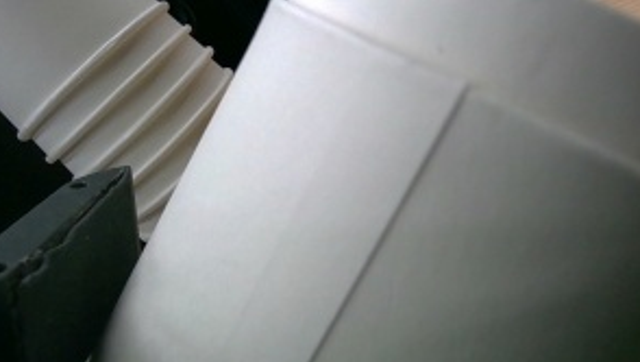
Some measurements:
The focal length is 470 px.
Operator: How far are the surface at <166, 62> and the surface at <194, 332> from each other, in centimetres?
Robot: ~15.9 centimetres
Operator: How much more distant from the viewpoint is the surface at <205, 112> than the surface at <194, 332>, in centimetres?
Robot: ~14.2 centimetres
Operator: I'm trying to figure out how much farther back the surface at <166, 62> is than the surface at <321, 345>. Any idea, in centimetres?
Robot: ~14.1 centimetres
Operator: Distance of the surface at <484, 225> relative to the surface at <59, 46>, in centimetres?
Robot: ~18.2 centimetres
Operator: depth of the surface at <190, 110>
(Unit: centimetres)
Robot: ~20.0 centimetres
